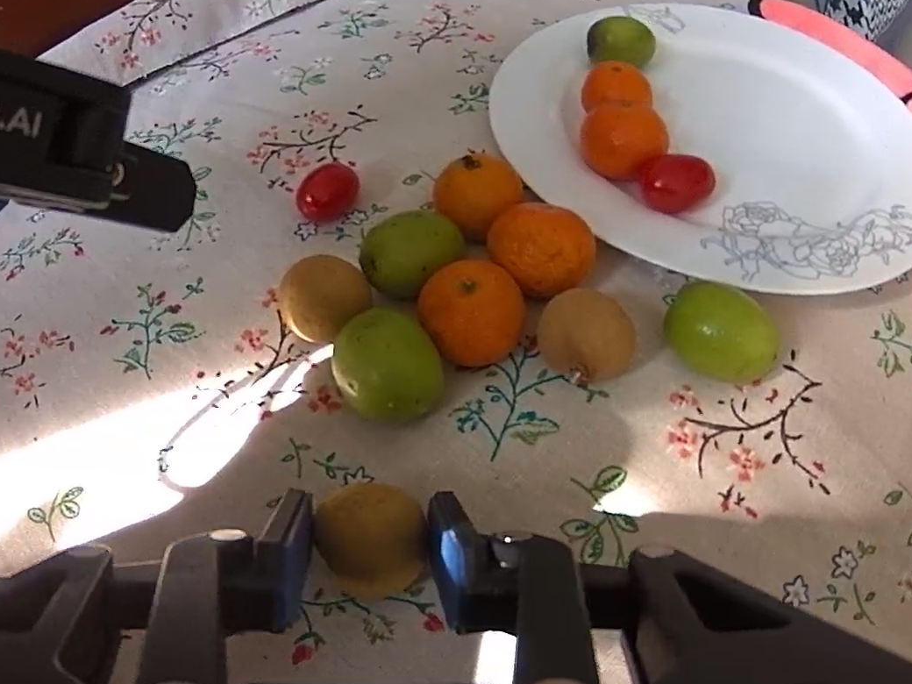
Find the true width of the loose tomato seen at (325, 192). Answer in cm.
Approx. 2.6cm.
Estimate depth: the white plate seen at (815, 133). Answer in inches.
Approx. 9.0in.
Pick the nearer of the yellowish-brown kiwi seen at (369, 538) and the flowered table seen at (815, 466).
The yellowish-brown kiwi.
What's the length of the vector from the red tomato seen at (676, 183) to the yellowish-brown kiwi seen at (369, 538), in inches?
Approx. 6.4in.
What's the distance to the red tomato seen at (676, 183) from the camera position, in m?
Approx. 0.204m.
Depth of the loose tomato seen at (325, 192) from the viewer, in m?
Approx. 0.236m.
